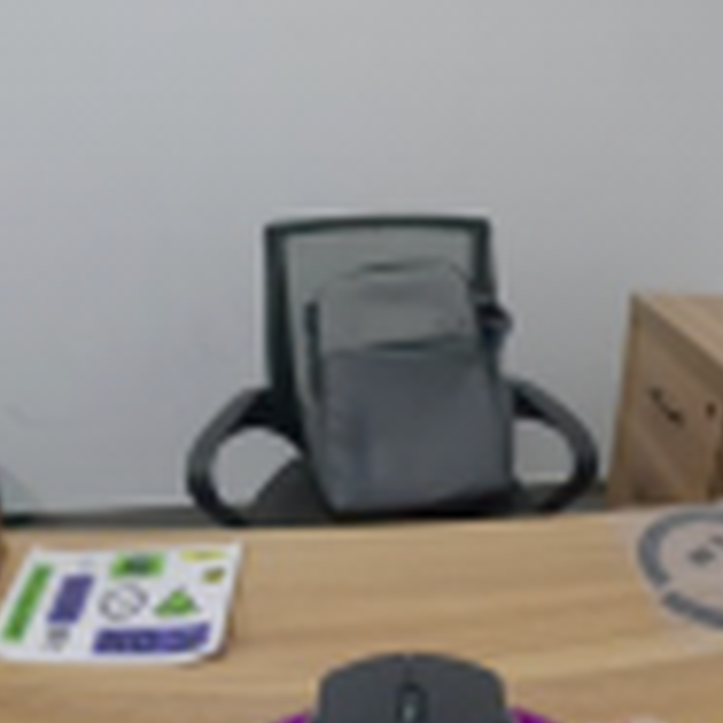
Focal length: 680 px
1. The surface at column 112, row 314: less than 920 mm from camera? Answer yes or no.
No.
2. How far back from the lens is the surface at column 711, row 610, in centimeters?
Around 44.5 cm.
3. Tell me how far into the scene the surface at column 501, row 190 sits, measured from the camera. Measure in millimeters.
Around 1582 mm.
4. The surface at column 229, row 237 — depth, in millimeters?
Around 1610 mm.
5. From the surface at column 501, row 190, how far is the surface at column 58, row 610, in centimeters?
Around 138.5 cm.
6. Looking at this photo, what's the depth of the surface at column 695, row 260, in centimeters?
Around 164.7 cm.
